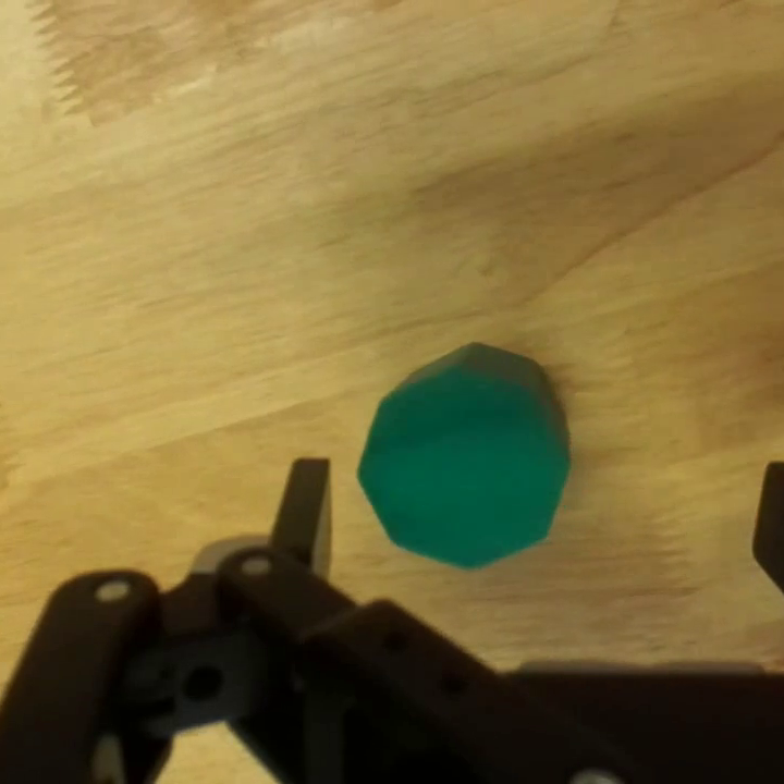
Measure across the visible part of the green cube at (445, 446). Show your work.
Physical size ≈ 3.7 cm
Edges: (371, 423), (564, 485)
Apparent size = √((564 - 371)² + (485 - 423)²) = 203 px
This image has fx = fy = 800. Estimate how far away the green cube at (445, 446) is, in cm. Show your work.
Depth = focal length · physical size / apparent size = 800 · 3.7 / 203 = 14.6 cm
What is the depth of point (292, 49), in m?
0.18
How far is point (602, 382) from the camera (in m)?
0.18
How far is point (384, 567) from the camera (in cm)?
19.4
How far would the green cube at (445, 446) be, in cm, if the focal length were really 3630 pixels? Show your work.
Depth = focal length · physical size / apparent size = 3630 · 3.7 / 203 = 66.2 cm
